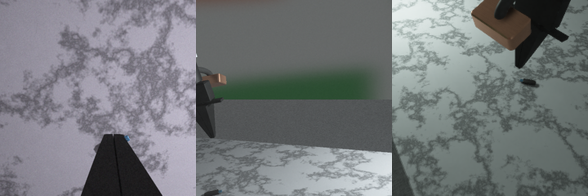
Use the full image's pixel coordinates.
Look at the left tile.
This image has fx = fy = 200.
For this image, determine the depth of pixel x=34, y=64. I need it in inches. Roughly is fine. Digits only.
8
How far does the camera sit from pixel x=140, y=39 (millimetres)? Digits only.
212
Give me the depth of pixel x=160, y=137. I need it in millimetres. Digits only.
257
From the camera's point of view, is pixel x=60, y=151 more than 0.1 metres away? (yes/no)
yes
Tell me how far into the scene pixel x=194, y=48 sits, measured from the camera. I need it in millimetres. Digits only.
222
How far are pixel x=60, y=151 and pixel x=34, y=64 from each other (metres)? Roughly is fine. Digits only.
0.11
